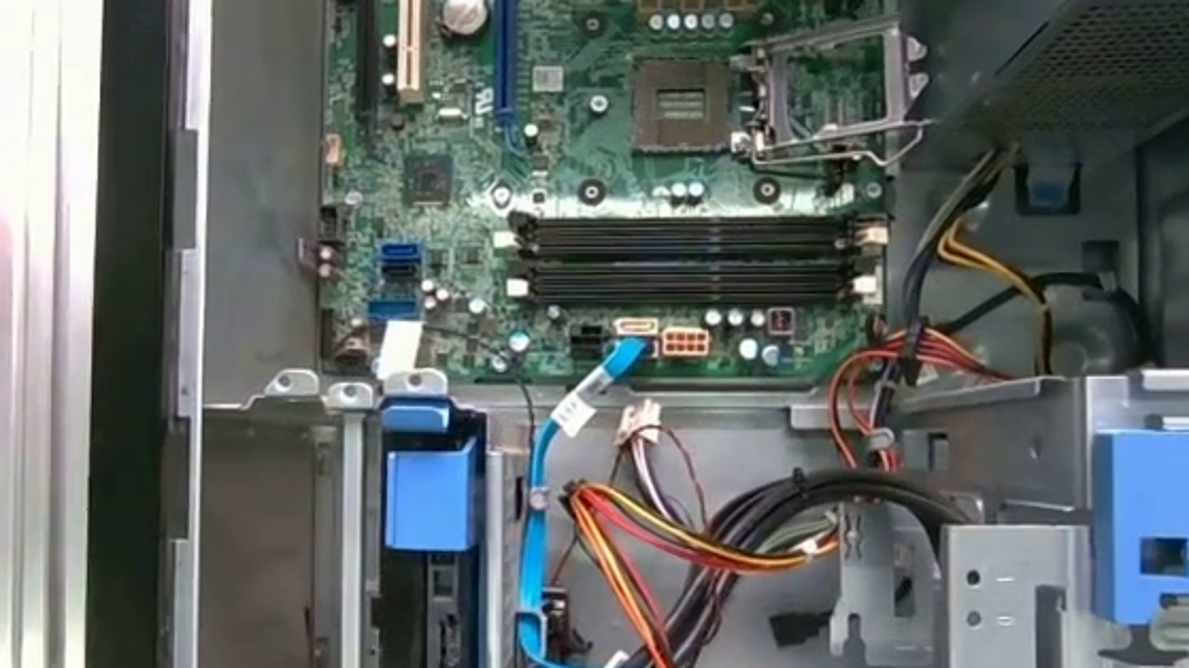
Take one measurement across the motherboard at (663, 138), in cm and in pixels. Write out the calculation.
Actual size ≈ 24.4 cm
Opposite edges: (325, 134), (897, 142)
Size in pixels = √((897 - 325)² + (142 - 134)²) = 572 px
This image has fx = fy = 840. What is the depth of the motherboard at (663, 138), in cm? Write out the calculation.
Depth = focal length · actual size / size in pixels = 840 · 24.4 / 572 = 35.8 cm
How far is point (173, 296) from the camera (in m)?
0.220
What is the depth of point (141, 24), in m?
0.218
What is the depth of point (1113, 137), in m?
0.328
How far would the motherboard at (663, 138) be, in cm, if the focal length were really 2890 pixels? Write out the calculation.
Depth = focal length · actual size / size in pixels = 2890 · 24.4 / 572 = 123.3 cm
